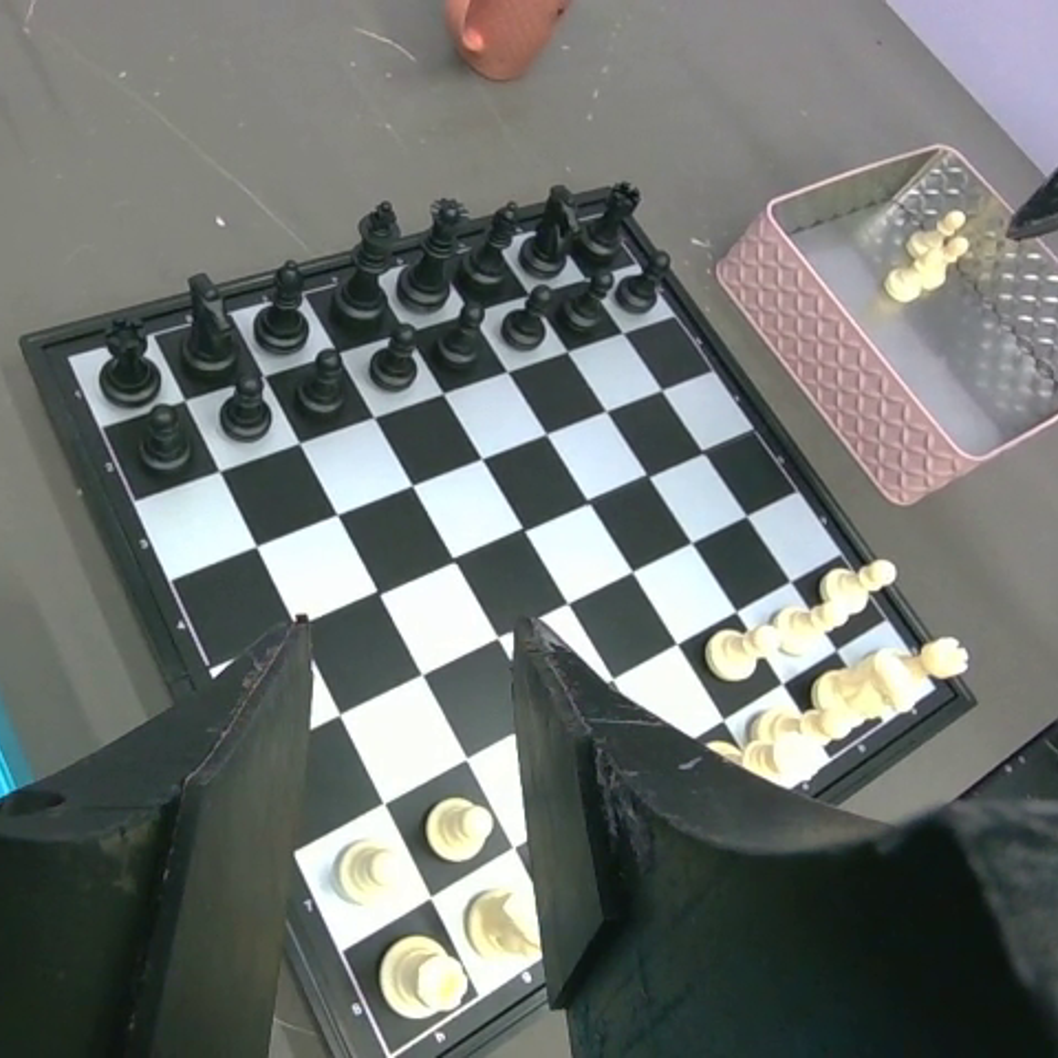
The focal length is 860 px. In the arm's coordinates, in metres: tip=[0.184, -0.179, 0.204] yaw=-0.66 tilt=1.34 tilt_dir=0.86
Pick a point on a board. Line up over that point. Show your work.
Board: pixel (600, 483)
Where the gripper would land: (288, 811)
Offset right in the picture ≈ 0.127 m
Offset up in the picture ≈ 0.143 m
Picture right, in the arm's axes = (cos(yaw), sin(yaw)) = (cos(-0.66), sin(-0.66)) = (0.790, -0.613)
Picture up, in the arm's axes = (-sin(yaw), cos(yaw)) = (0.613, 0.790)
Move = offset right × picture right + offset up × picture up = 0.127 × (0.790, -0.613) + 0.143 × (0.613, 0.790) = (0.188, 0.035) m
New position = tip + move = (0.184, -0.179) + (0.188, 0.035) = (0.372, -0.144) m
Distance to move = √(0.188² + 0.035²) = 0.191 m
Lined up to begin with (within 0.02 m)? 0.191 ≥ 0.02, so no
